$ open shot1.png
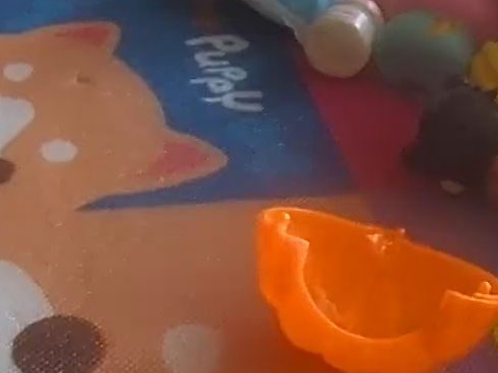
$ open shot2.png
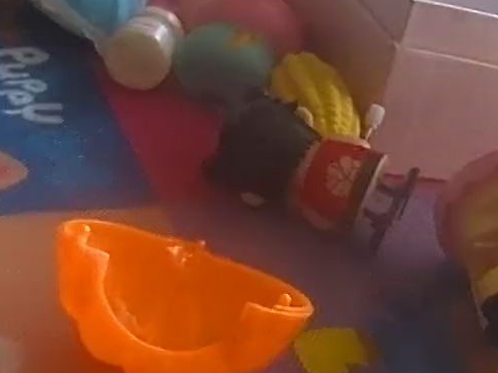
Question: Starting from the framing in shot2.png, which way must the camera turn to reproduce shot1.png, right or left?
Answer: left

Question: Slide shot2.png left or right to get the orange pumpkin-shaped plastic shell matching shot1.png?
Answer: right

